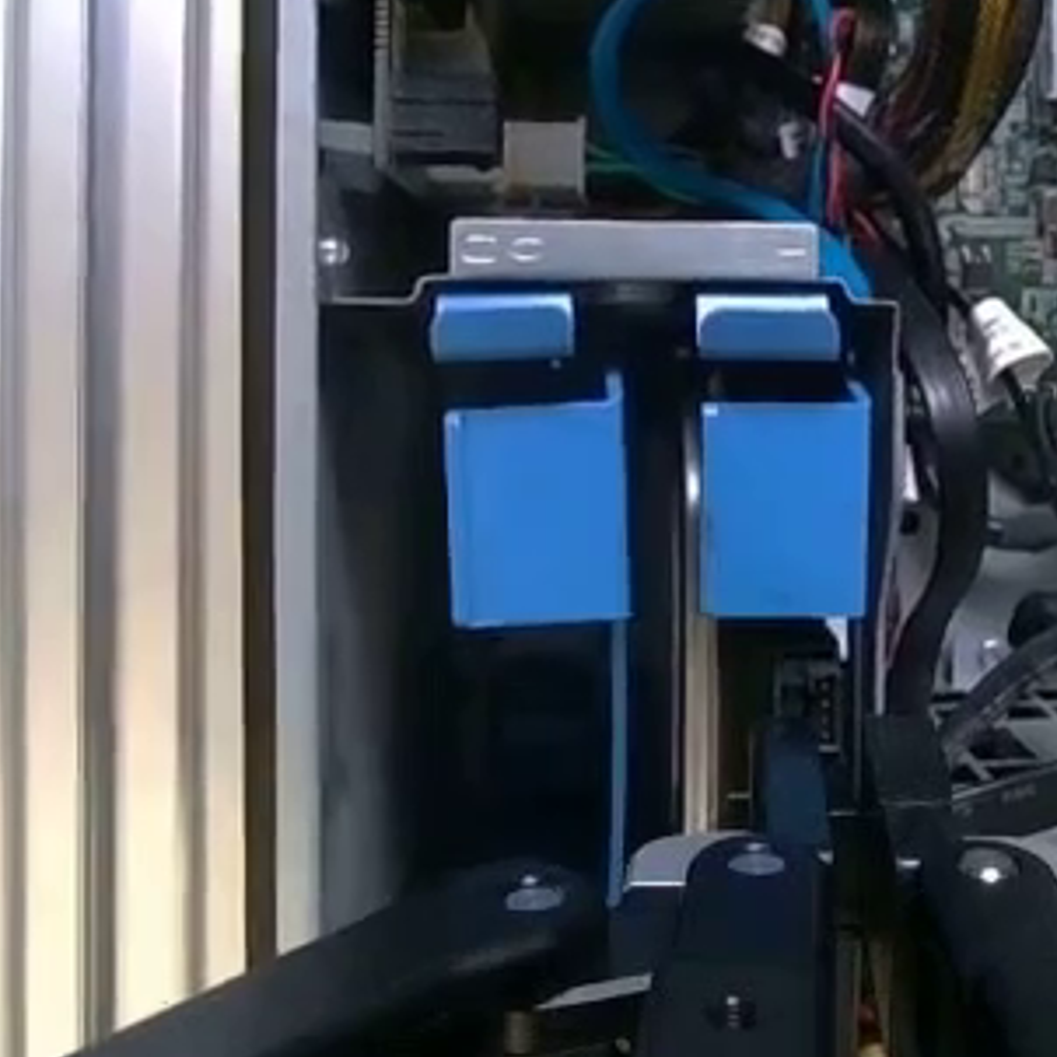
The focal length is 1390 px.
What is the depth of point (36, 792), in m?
0.31
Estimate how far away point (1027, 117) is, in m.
0.31
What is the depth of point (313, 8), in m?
0.15
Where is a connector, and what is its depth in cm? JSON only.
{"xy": [1013, 351], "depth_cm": 22.5}
